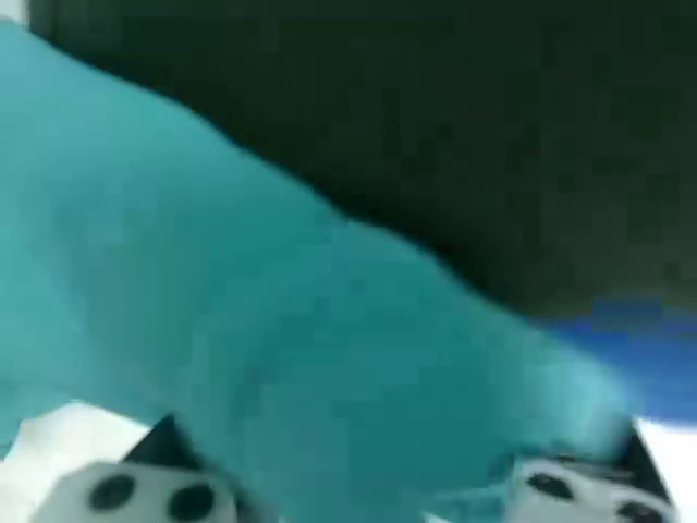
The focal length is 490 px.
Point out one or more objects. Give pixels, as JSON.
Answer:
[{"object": "black shirt", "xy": [457, 131]}, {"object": "teal shirt", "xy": [219, 274]}]

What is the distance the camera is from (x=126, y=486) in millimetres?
71

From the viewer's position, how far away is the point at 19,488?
165mm

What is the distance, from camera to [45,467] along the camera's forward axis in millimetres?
162
